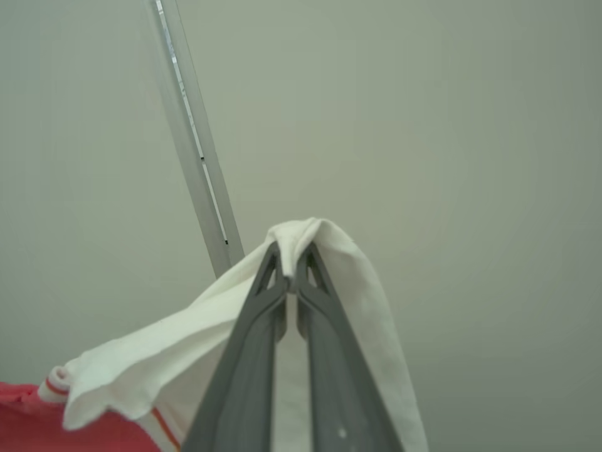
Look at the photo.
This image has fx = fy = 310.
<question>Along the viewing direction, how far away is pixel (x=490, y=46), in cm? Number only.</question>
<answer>46.3</answer>
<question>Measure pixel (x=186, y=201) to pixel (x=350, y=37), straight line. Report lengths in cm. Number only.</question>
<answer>42.0</answer>
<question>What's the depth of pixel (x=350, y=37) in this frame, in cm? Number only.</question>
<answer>49.1</answer>
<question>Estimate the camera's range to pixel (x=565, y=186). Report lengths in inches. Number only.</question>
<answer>19.4</answer>
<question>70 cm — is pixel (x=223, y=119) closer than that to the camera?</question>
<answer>yes</answer>
